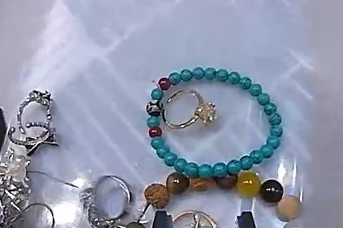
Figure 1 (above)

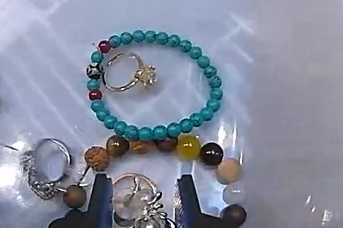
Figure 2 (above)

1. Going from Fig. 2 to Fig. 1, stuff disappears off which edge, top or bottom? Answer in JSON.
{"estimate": "bottom"}
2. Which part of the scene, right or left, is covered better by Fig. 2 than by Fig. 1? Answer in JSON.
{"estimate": "right"}
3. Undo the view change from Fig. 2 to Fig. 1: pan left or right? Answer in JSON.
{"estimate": "right"}
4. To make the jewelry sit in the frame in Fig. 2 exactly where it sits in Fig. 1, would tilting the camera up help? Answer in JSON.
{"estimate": "yes"}
